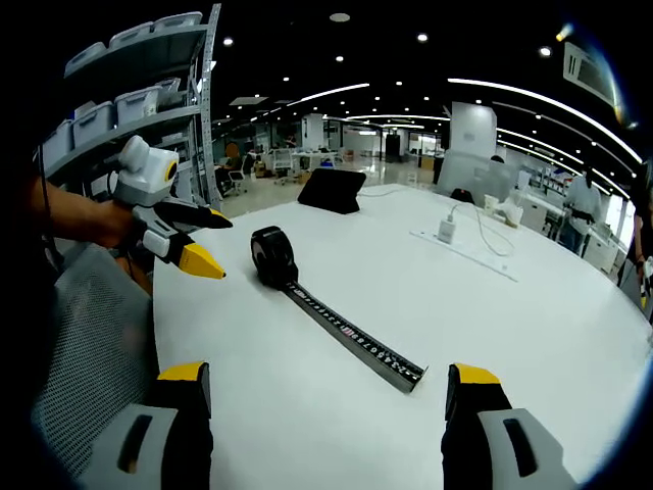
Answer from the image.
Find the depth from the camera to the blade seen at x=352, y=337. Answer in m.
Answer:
0.236 metres.
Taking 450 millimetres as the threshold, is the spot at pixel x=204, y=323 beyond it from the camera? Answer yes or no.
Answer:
No.
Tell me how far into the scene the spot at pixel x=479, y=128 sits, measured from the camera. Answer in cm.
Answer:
335.6 centimetres or so.
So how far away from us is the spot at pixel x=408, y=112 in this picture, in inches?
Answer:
The spot at pixel x=408, y=112 sits about 177.6 inches away.
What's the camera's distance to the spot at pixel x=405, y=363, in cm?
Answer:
Somewhere near 19.8 centimetres.
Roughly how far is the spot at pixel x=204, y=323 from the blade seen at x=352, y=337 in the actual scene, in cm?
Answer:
About 20.6 centimetres, straight-line.
